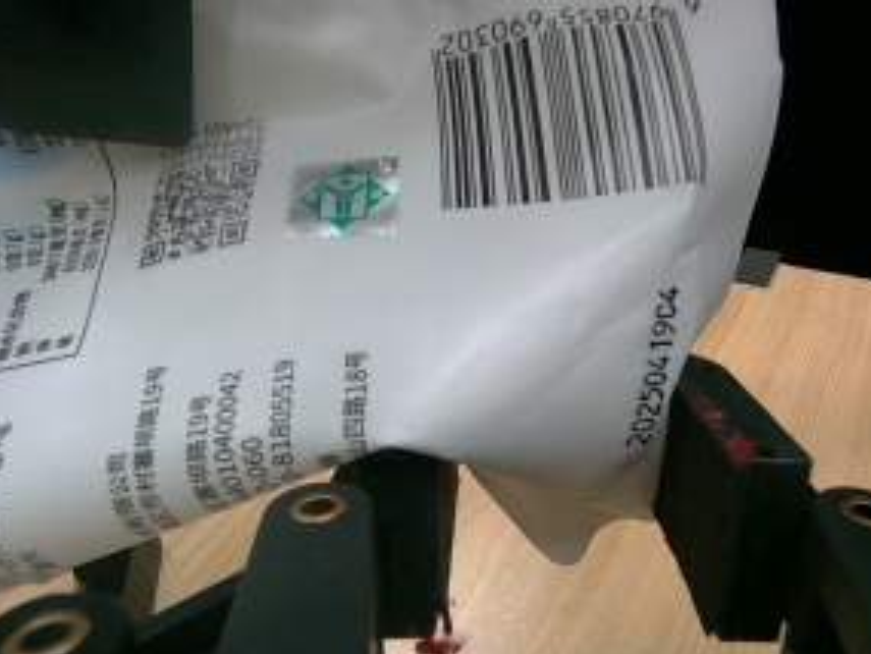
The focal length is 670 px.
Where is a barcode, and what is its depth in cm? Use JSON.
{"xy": [566, 108], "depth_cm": 6.8}
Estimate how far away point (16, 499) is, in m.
0.079
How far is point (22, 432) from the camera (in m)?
0.080
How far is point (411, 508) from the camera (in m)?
0.069
